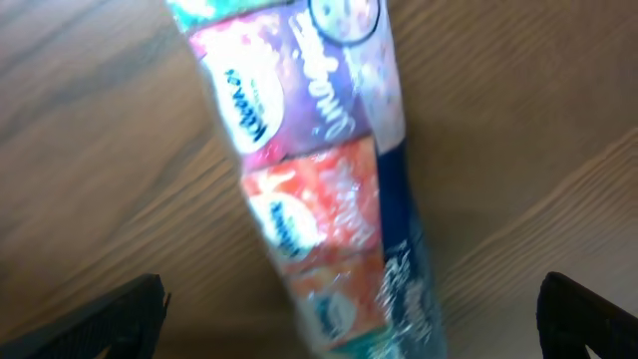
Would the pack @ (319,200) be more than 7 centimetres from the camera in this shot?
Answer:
Yes
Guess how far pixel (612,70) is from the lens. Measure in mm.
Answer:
215
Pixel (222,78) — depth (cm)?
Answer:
11.3
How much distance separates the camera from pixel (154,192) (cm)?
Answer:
17.6
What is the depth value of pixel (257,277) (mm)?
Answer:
212
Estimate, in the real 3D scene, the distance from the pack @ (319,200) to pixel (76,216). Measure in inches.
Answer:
5.3
